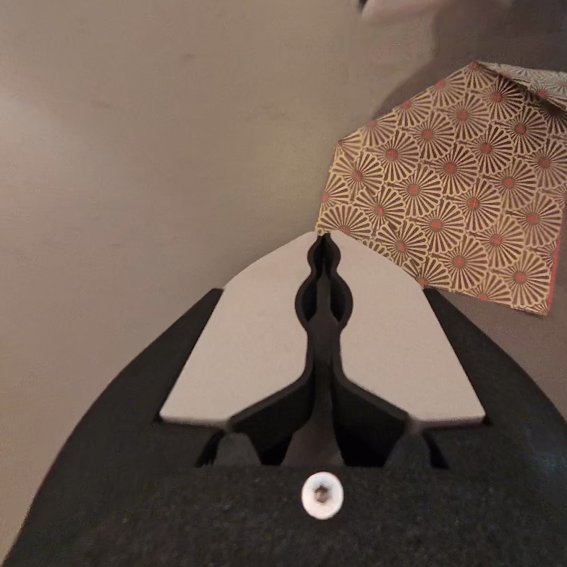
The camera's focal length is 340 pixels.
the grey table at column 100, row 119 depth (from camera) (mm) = 168
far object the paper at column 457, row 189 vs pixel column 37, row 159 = pixel column 37, row 159
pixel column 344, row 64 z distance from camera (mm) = 148
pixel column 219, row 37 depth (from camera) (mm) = 160
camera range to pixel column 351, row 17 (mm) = 149
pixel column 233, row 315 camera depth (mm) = 89
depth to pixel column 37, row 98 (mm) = 175
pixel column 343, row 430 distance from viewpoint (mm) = 138
